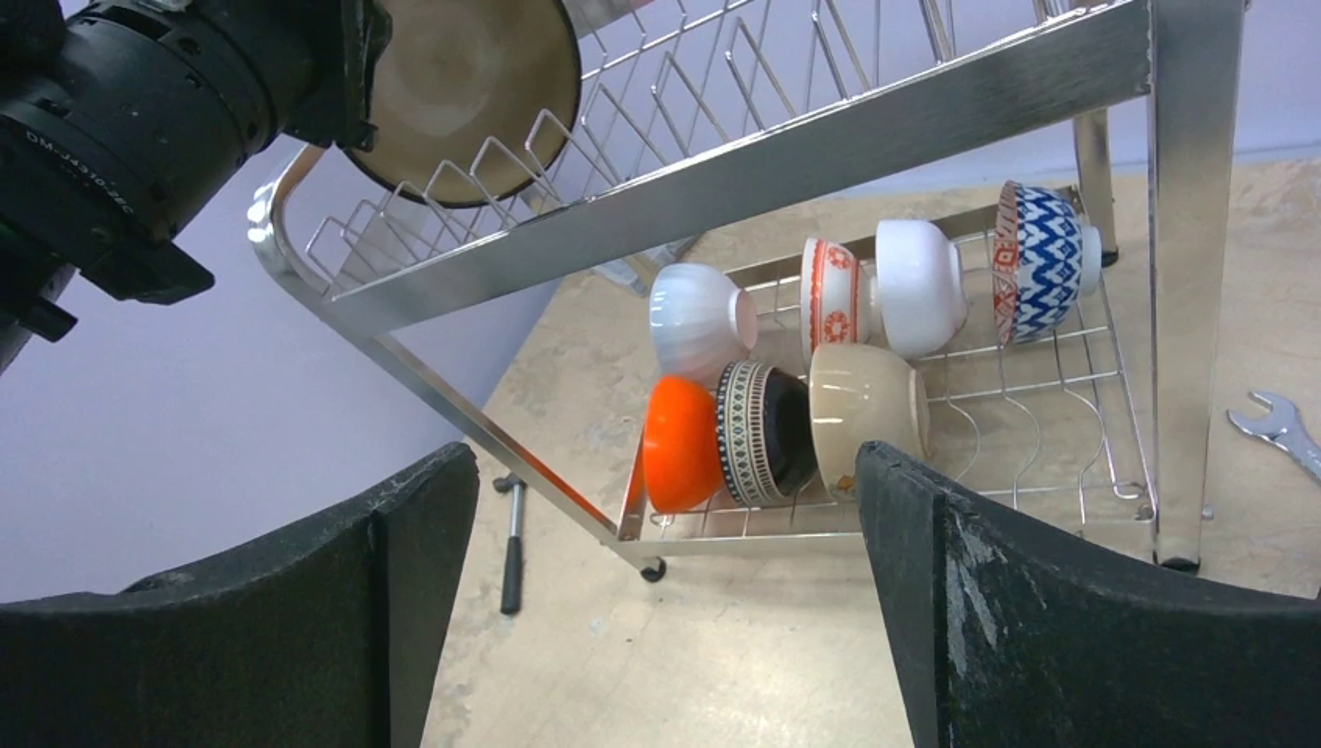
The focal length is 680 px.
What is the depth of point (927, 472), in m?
0.118
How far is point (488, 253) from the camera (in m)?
0.293
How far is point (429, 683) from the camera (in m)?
0.119
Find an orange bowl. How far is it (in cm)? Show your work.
Location: (681, 458)
Opposite edges: (673, 378), (685, 510)
Span in pixels = sqrt((685 - 673)^2 + (510 - 378)^2) = 133 px
Actual span ≈ 10.3 cm
Depth = focal length * actual span / span in pixels = 680 * 10.3 / 133 = 52.7 cm
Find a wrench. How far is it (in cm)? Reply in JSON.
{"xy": [1278, 427], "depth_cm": 41.9}
